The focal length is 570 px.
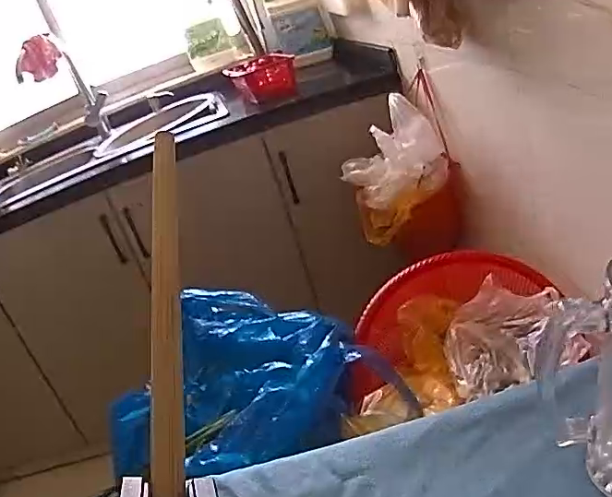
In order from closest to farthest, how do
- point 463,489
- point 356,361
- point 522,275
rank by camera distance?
1. point 463,489
2. point 356,361
3. point 522,275

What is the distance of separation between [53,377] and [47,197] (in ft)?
1.648

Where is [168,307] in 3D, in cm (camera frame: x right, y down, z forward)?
(-3.1, 1.3, 12.5)

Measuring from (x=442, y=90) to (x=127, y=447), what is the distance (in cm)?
81.8

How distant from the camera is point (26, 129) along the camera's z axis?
1.668 meters

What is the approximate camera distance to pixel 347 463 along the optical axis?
0.407m

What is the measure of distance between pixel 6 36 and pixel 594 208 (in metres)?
1.679

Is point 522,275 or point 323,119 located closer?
point 522,275

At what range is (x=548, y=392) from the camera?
0.330 meters

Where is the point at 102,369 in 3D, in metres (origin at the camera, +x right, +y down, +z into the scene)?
(-0.522, 0.308, 1.367)

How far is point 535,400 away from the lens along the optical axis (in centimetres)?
42.1

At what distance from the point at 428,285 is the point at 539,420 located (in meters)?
0.425

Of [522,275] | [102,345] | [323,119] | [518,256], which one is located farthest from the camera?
[102,345]

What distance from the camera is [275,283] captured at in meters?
1.363

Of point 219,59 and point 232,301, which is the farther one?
point 219,59

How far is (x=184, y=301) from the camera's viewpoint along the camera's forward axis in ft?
2.676

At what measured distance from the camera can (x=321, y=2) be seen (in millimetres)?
1460

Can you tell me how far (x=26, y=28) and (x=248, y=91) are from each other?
2.780ft

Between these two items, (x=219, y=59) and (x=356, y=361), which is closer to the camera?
(x=356, y=361)

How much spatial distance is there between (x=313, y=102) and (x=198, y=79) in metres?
0.563

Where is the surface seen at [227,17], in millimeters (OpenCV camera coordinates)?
(-200, -707, 1623)

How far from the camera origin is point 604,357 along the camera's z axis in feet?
1.020

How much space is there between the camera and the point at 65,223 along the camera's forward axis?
1203 millimetres
